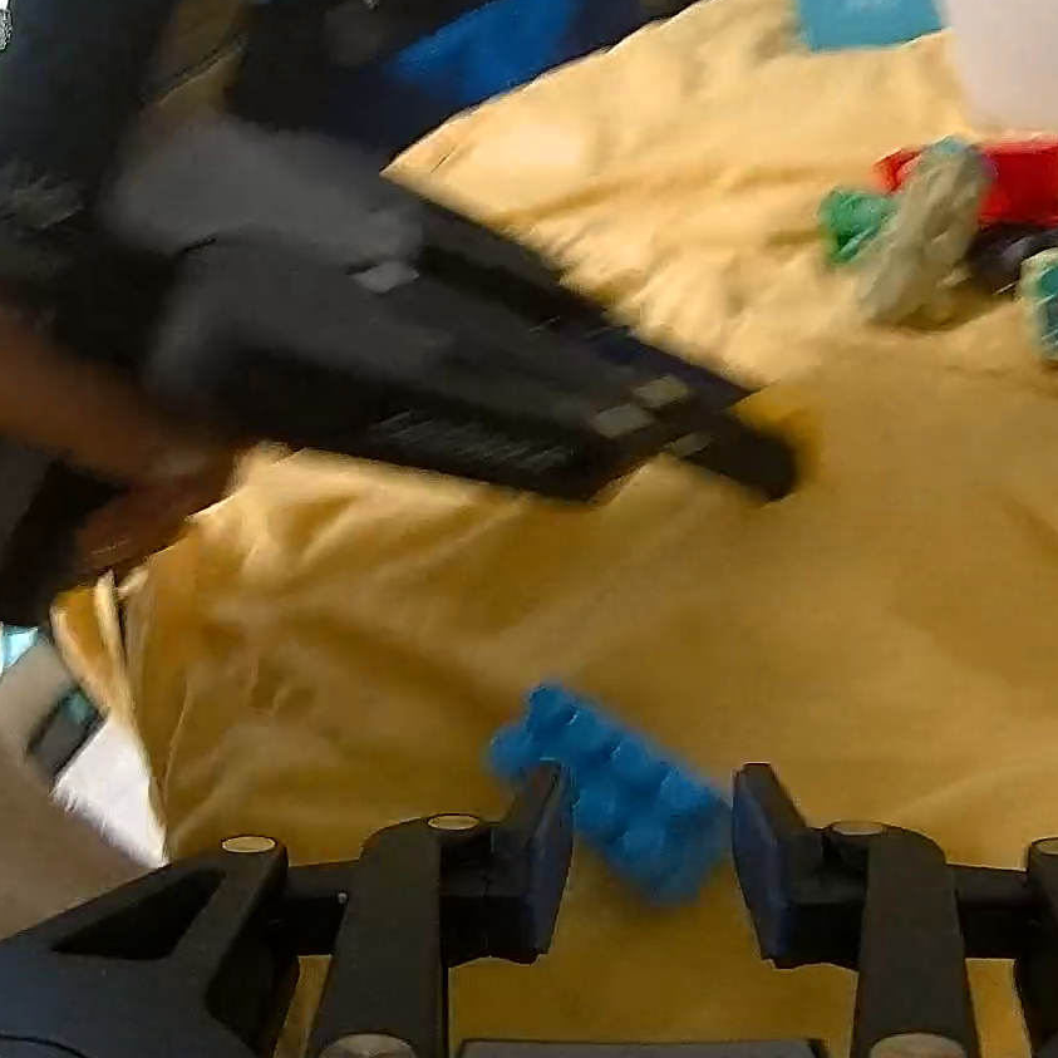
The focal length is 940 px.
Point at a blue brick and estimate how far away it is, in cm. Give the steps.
Pixel: (618, 803)
Edges: (524, 709), (713, 869)
Apparent size = sqrt((713 - 524)^2 + (869 - 709)^2) = 248 px
True size ≈ 4.7 cm
Distance from the camera = focal length * true size / apparent size = 940 * 4.7 / 248 = 17.8 cm
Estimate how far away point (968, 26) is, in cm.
31.0
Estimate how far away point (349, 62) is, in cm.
74.1
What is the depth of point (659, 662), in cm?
21.8
